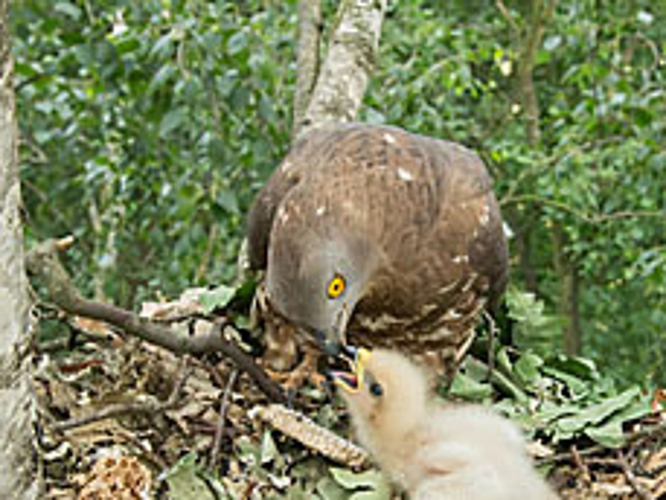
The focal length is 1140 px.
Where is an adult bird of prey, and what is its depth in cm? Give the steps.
Location: (376, 245)
Edge pixels: (248, 260), (504, 228)
Apparent span = sqrt((504 - 248)**2 + (260 - 228)**2) = 258 px
Actual span ~ 19.9 cm
Depth = focal length * actual span / apparent span = 1140 * 19.9 / 258 = 87.9 cm
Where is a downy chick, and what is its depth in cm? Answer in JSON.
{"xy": [440, 449], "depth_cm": 69.8}
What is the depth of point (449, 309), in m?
0.891
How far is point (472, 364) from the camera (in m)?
0.943
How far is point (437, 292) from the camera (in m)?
0.880
